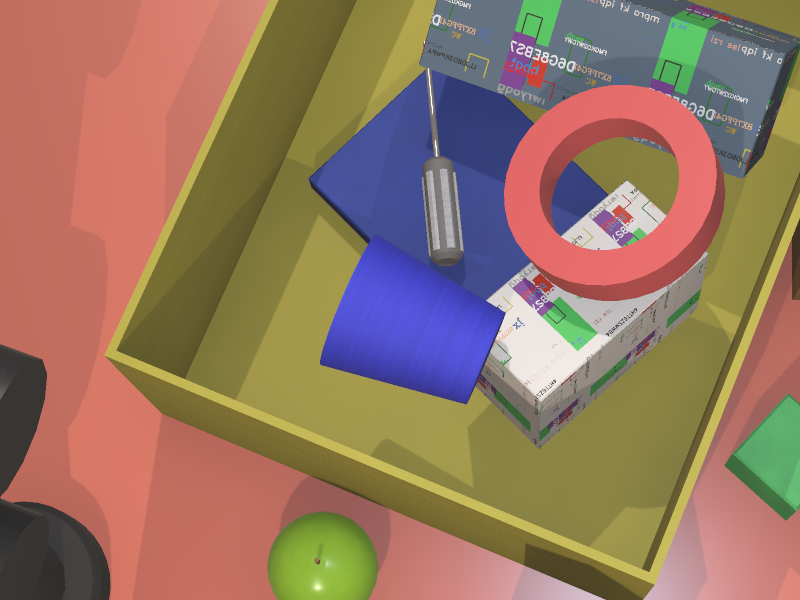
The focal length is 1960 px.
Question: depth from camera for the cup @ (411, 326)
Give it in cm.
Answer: 99.2 cm

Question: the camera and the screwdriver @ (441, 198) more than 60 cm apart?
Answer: Yes

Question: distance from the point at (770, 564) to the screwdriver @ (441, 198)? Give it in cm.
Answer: 28.3 cm

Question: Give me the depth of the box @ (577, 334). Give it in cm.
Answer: 104.6 cm

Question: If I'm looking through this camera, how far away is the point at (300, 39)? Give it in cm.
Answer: 111.9 cm

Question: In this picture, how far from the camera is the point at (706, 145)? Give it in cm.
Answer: 102.8 cm

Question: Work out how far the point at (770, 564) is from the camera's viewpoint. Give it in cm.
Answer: 112.6 cm

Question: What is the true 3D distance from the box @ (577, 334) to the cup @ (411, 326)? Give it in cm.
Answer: 10.4 cm

